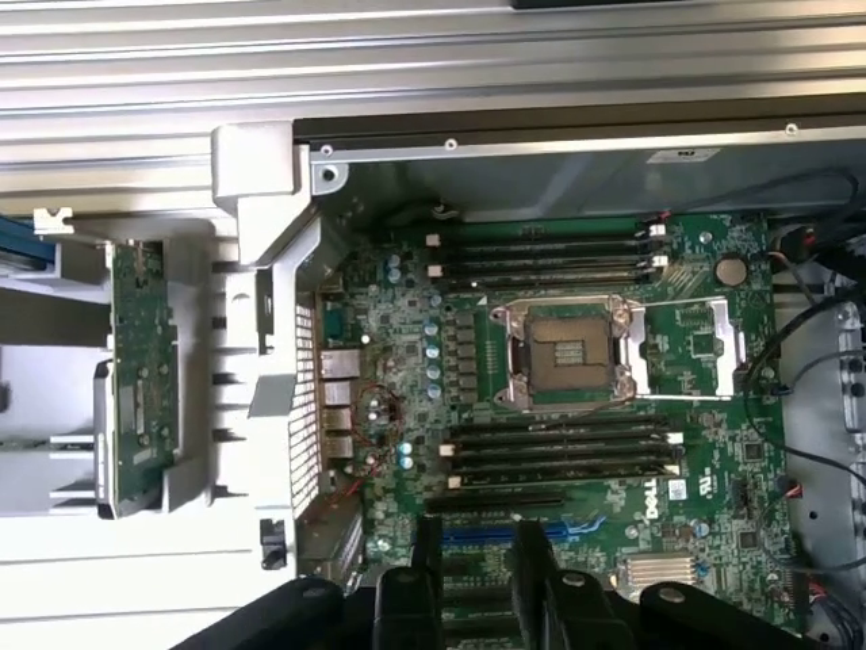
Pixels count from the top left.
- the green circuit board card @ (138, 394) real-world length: 160 mm
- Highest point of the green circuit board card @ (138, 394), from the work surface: 83 mm
